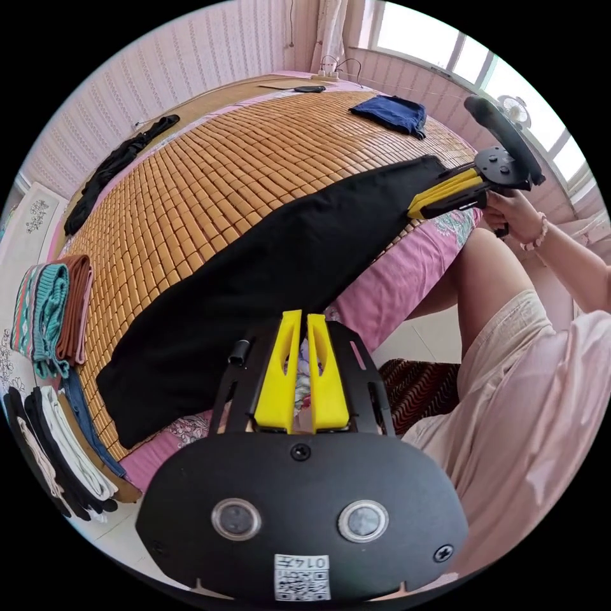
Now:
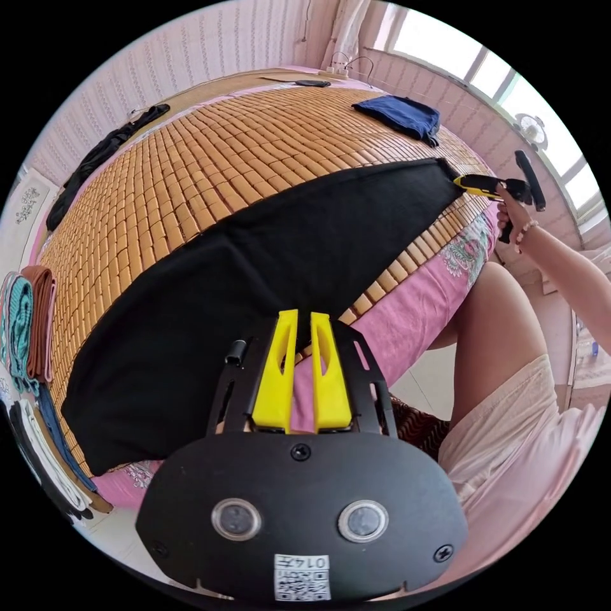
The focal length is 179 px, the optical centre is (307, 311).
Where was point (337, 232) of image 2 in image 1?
[354, 208]
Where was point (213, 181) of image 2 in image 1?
[254, 176]
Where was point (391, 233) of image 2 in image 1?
[391, 207]
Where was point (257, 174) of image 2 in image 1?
[288, 175]
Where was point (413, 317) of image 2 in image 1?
[415, 261]
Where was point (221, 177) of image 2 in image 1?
[260, 174]
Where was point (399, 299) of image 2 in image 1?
[403, 249]
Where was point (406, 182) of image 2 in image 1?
[399, 171]
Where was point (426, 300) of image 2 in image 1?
[423, 250]
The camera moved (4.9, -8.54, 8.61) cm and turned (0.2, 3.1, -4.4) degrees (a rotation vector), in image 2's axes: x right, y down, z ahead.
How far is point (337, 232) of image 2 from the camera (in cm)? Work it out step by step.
Match in image 1: (354, 208)
Lens distortion: too large to triangulate
Depth ≈ 22.3 cm
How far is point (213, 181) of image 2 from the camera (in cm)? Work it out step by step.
Match in image 1: (254, 176)
Lens distortion: too large to triangulate
Depth ≈ 23.7 cm
